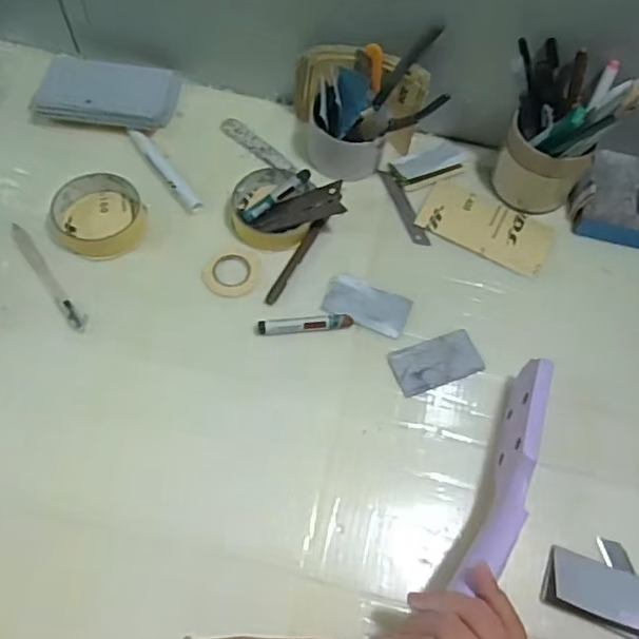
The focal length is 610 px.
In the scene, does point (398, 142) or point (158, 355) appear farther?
point (398, 142)

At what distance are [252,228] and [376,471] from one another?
252 millimetres

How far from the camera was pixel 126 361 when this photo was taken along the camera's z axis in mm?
517

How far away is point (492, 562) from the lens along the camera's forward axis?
39.8 centimetres

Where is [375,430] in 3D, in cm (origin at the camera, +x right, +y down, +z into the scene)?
(4.6, 9.1, 49.8)

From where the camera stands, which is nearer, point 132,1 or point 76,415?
point 76,415

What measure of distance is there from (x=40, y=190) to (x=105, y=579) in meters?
0.355

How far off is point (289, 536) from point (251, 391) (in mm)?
119

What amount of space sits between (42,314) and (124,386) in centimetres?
9.7

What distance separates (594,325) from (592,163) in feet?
0.541

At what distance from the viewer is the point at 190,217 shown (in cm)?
57.9

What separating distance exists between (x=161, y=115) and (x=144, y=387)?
0.294 metres

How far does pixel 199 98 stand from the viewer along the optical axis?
649 mm

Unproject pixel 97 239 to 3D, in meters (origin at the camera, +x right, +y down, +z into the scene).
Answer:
(-0.205, -0.074, 0.564)

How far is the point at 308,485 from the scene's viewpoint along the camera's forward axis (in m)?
0.479

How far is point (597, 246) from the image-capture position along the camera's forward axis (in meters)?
0.590

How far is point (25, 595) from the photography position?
449mm

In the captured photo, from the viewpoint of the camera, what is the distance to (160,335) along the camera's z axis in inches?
20.70

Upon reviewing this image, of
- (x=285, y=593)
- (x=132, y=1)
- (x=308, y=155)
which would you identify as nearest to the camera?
(x=285, y=593)

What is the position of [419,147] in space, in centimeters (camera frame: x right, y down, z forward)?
(10.5, -18.2, 64.6)

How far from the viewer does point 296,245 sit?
1.863 ft

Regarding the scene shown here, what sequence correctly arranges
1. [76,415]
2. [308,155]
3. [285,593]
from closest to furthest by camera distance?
[285,593], [76,415], [308,155]
